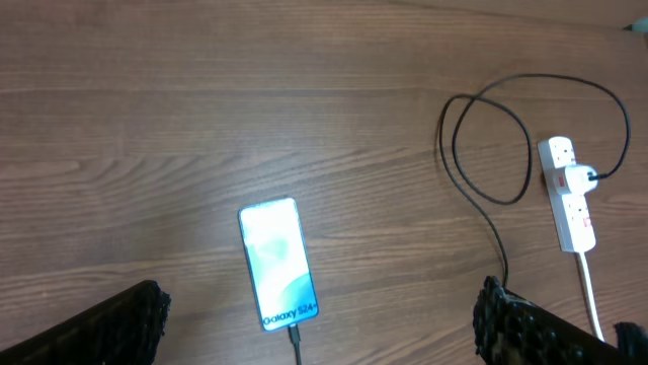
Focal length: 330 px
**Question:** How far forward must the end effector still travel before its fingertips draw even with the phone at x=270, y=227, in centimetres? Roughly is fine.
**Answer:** 29 centimetres

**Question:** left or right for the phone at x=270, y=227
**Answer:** Left

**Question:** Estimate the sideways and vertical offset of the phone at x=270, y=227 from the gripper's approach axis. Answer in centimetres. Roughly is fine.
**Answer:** Left by 7 centimetres, down by 17 centimetres

